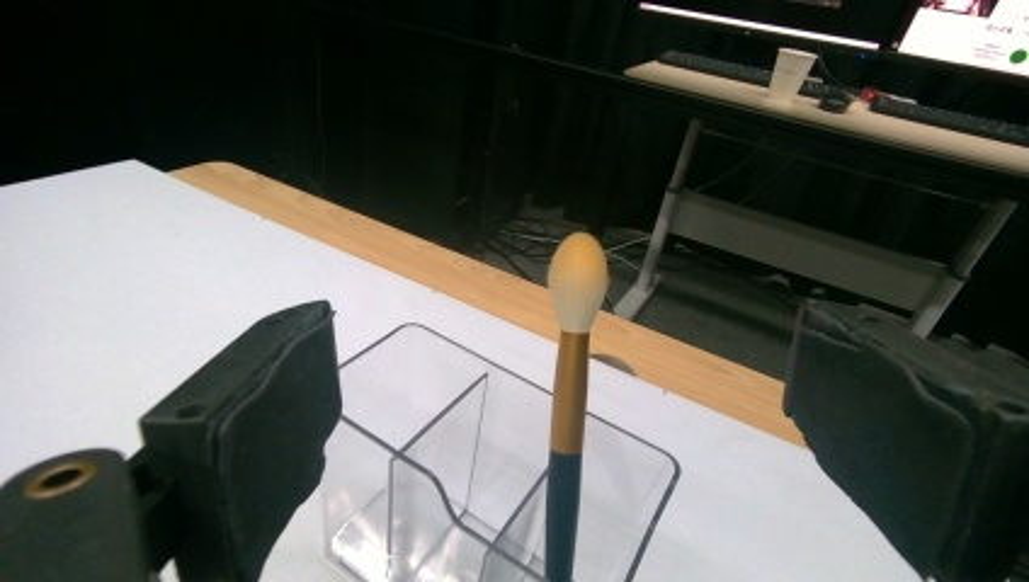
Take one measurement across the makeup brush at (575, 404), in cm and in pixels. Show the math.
Real size ≈ 11.5 cm
Edge pixels: (575, 537), (577, 234)
Apparent size = √((577 - 575)² + (537 - 234)²) = 303 px
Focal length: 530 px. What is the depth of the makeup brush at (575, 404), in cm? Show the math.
Depth = focal length × real size / apparent size = 530 × 11.5 / 303 = 20.1 cm
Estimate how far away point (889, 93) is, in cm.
136.9
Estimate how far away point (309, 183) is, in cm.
155.0
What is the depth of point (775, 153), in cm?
150.6
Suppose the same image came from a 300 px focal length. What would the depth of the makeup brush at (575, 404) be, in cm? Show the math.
Depth = focal length × real size / apparent size = 300 × 11.5 / 303 = 11.4 cm
